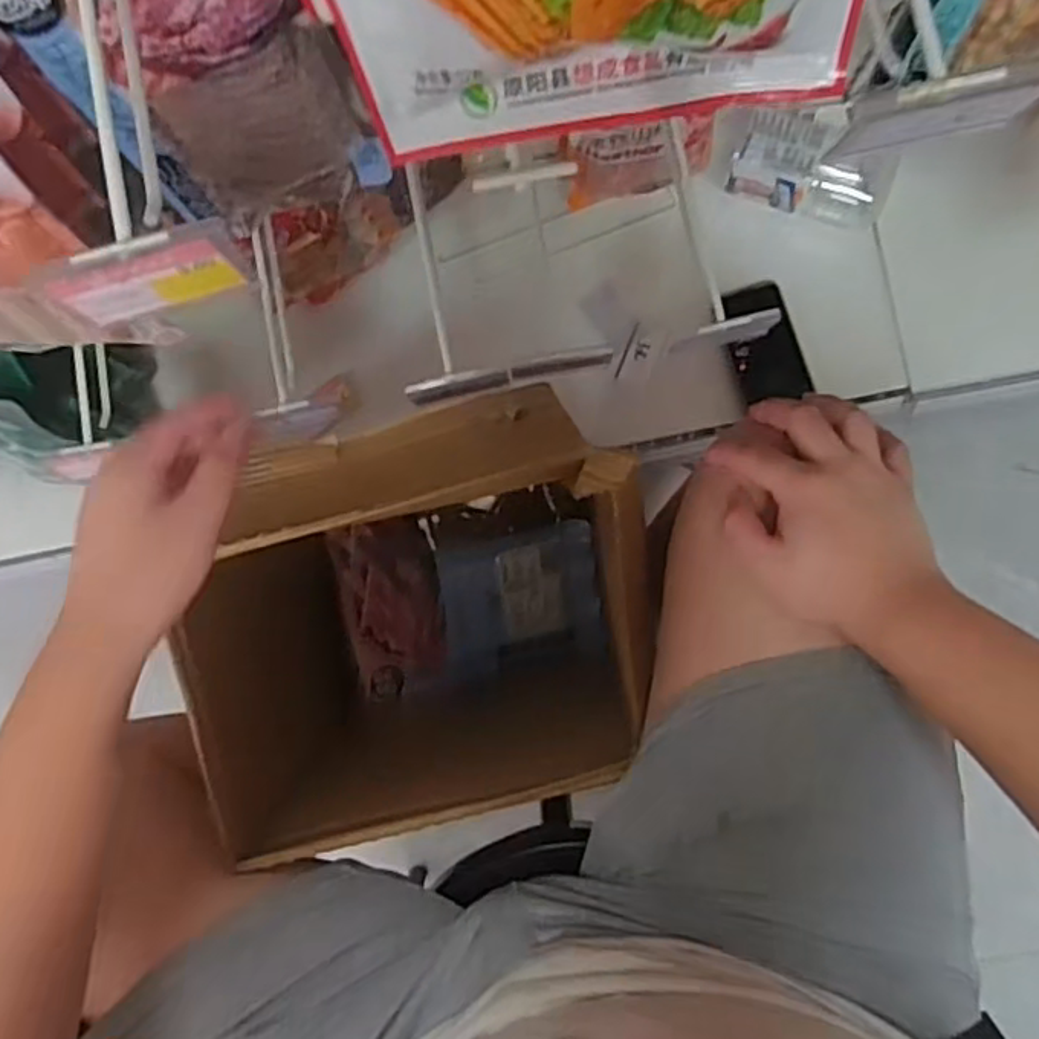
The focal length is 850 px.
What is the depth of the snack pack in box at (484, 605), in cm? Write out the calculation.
Edge pixels: (341, 618), (598, 564)
True size ≈ 27.8 cm
Size in the image = √((598 − 341)² + (618 − 564)²) = 263 px
Depth = focal length × true size ÷ size in the image = 850 × 27.8 ÷ 263 = 89.8 cm
